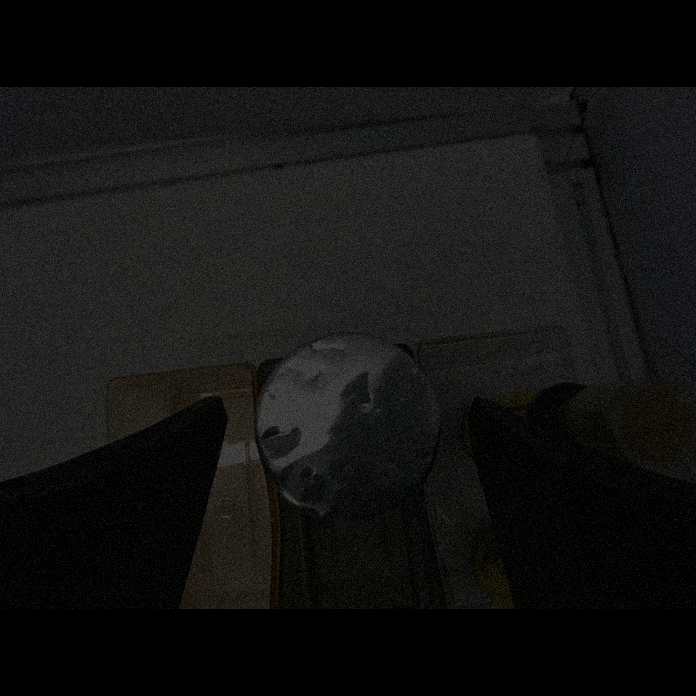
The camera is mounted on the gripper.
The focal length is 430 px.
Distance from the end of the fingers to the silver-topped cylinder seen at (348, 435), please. The silver-topped cylinder seen at (348, 435) is located 0.9 inches from the end effector's fingertips.
